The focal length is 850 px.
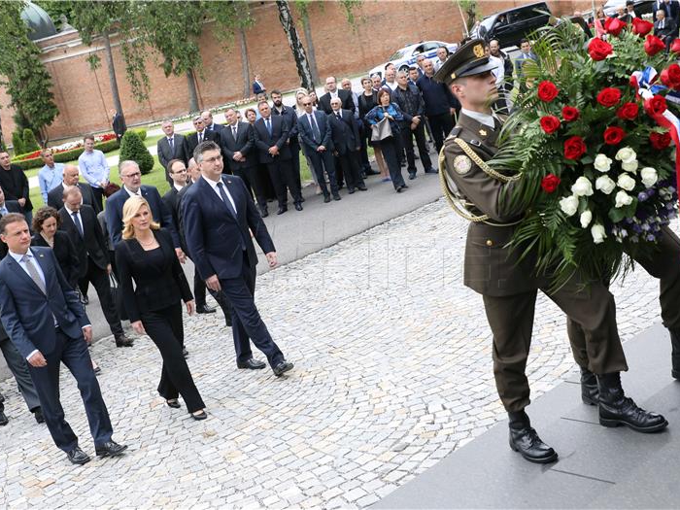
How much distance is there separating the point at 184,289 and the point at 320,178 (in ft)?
29.3

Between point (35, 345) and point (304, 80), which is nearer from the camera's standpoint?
point (35, 345)

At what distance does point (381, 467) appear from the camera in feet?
17.5

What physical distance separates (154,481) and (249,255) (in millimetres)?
2575

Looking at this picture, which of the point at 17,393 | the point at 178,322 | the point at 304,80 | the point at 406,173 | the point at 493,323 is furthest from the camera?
the point at 304,80

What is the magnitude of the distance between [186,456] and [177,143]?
36.0ft

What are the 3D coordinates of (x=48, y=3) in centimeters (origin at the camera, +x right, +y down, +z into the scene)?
(-1396, -1204, 4064)

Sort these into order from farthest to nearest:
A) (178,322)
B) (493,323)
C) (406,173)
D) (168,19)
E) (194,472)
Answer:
1. (168,19)
2. (406,173)
3. (178,322)
4. (194,472)
5. (493,323)

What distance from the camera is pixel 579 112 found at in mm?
4320

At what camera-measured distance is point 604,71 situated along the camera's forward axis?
173 inches

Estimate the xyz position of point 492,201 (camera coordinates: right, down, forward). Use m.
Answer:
(0.80, -0.28, 4.47)

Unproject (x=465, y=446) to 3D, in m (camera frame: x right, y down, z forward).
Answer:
(0.78, 1.19, 5.27)

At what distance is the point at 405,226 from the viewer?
1254 cm

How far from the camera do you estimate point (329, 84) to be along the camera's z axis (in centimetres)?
1708

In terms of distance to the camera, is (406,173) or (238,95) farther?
(238,95)

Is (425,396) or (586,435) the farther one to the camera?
(425,396)

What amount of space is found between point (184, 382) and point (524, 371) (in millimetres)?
3321

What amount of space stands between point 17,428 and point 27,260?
2.12m

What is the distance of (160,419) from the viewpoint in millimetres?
7466

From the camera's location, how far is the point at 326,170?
1611cm

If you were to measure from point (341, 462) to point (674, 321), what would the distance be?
2278 millimetres

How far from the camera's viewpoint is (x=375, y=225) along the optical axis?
13.1 m

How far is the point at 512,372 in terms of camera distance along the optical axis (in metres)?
4.87
